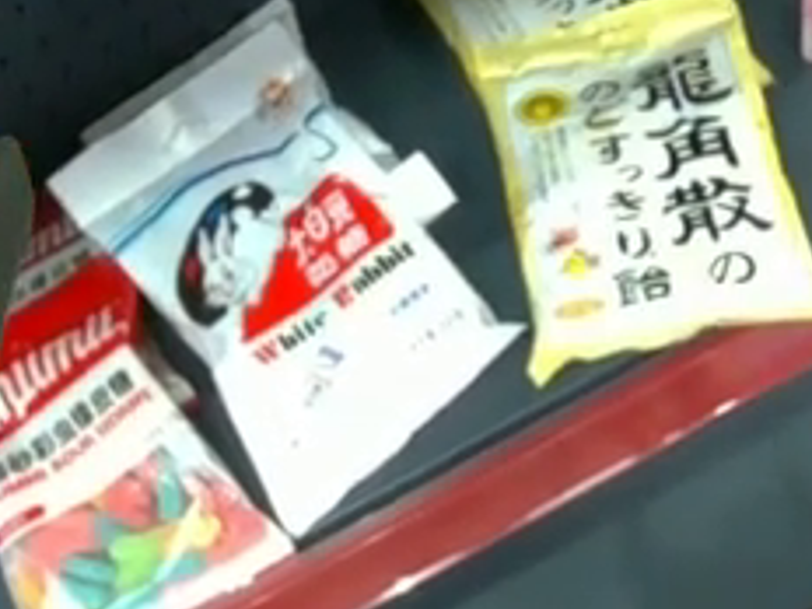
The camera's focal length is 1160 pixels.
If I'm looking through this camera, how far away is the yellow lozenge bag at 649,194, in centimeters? 53.1 cm
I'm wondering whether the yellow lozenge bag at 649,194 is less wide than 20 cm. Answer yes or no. Yes
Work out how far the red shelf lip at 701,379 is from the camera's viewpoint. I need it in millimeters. 526 mm
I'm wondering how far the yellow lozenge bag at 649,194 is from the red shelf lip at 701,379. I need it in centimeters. 8.7 cm
